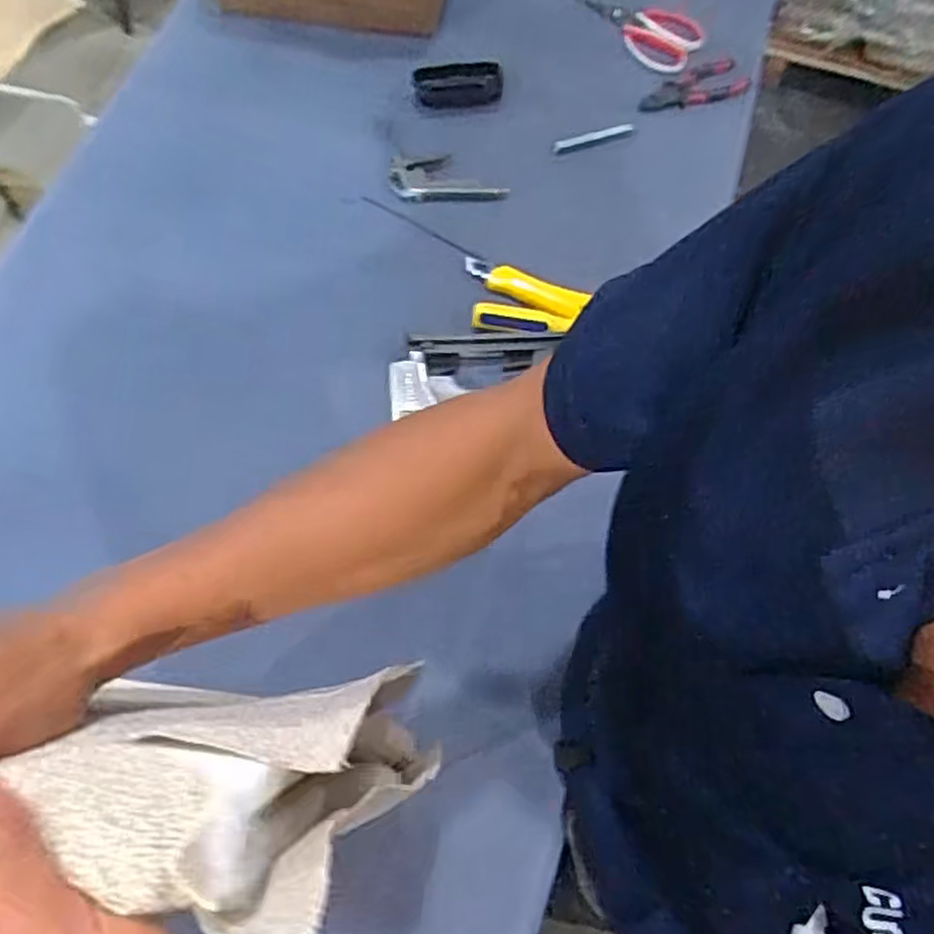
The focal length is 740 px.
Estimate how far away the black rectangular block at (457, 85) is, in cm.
90.9
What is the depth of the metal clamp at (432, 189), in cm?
87.6
